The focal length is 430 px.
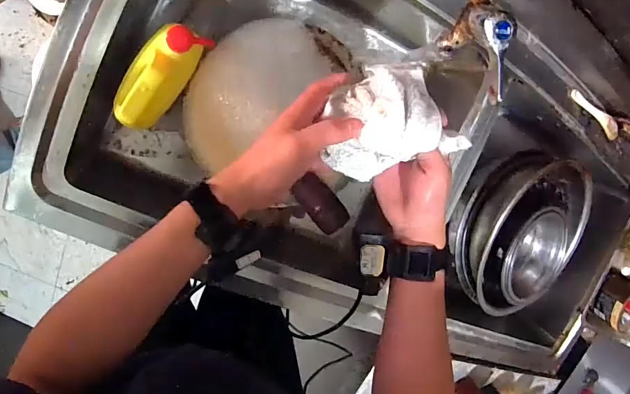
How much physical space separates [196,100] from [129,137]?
8.02 inches

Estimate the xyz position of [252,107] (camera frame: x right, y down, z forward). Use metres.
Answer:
(-0.080, -0.118, 0.543)

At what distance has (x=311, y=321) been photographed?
71.1 cm

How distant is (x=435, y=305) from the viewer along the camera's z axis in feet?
1.350

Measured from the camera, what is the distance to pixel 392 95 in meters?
0.355

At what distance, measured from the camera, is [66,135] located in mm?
474

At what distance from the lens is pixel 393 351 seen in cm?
41.4

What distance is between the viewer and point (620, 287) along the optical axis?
707 mm

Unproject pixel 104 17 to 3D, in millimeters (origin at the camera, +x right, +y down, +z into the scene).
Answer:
(-251, -225, 441)

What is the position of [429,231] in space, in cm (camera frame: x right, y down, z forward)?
(11.4, 3.4, 41.3)

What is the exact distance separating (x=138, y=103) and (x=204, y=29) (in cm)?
26.7

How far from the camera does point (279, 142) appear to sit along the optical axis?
349 millimetres

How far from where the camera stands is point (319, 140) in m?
0.343

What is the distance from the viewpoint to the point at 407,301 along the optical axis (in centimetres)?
41.6
